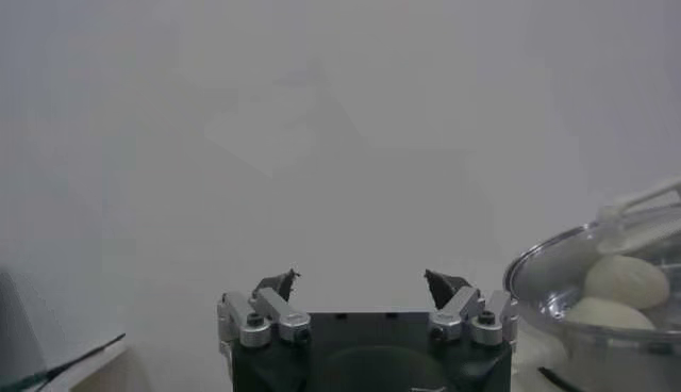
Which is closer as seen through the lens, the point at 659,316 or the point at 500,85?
the point at 659,316

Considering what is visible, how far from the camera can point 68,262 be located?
0.633 meters

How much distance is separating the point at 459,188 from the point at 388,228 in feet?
0.470

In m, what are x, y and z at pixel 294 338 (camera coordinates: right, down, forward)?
(-0.021, 0.060, 0.149)

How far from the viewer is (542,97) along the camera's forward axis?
0.593 m

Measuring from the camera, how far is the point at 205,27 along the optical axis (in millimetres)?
587

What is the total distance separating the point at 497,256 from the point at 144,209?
646 millimetres

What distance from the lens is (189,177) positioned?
0.622m

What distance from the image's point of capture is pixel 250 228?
632 millimetres

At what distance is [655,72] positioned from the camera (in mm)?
579

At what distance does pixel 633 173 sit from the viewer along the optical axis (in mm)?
604

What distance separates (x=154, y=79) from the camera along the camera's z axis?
600 millimetres

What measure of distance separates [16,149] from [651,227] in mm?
970

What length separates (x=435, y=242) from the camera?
634 mm

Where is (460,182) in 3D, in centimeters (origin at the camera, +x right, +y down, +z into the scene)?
(20.9, -2.6, 61.8)

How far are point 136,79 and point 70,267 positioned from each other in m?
0.363

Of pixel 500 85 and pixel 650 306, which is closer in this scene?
pixel 650 306

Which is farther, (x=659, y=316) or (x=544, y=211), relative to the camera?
(x=544, y=211)

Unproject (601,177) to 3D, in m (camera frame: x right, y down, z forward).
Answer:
(0.455, -0.035, 0.608)

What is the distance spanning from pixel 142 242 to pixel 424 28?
62.1 centimetres

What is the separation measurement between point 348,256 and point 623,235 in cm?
40.0
